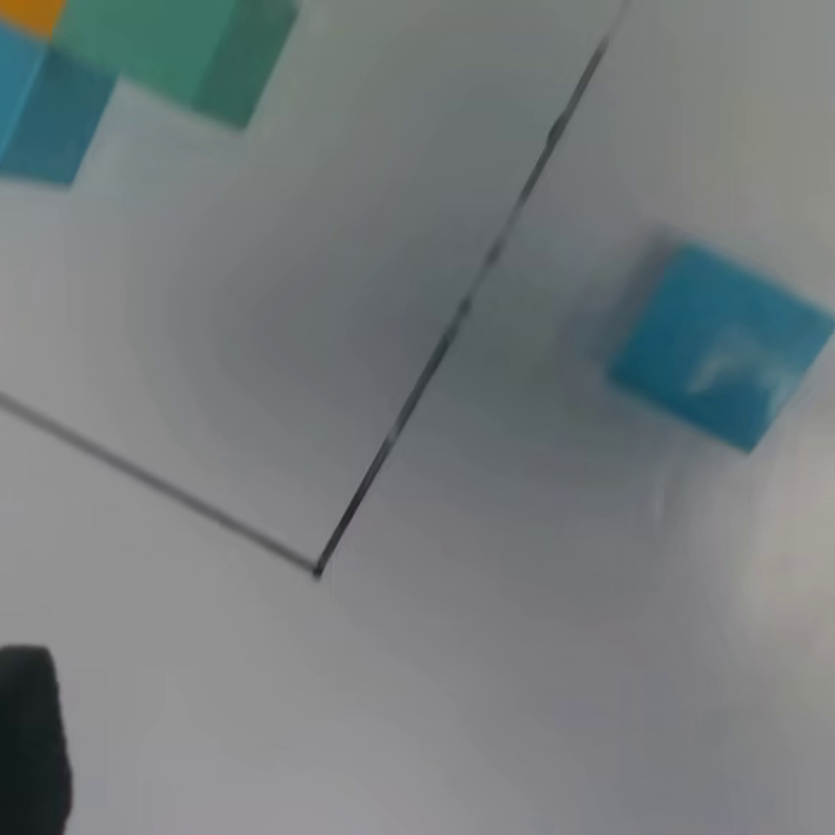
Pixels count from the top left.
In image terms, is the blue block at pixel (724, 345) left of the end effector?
No.
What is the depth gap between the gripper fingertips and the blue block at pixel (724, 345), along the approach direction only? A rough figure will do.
5 inches.
